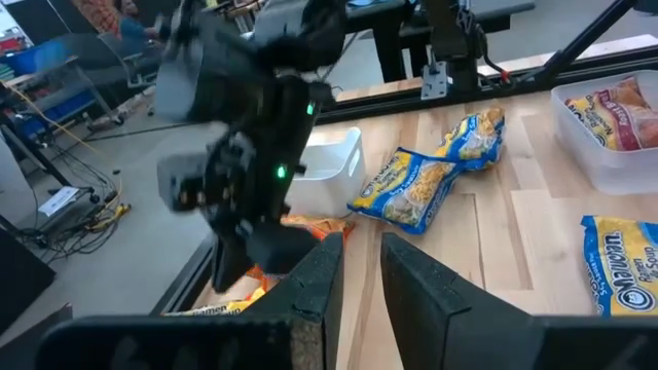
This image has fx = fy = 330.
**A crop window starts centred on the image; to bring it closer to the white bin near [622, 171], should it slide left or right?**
Right

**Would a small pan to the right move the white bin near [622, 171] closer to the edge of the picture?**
No

